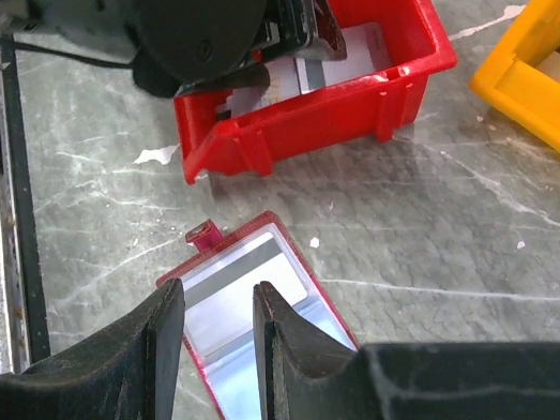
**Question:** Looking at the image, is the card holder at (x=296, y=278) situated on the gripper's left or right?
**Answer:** Right, I think.

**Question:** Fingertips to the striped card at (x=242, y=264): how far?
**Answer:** approx 154 mm

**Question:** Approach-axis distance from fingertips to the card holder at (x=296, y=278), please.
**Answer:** Approx. 80 mm.

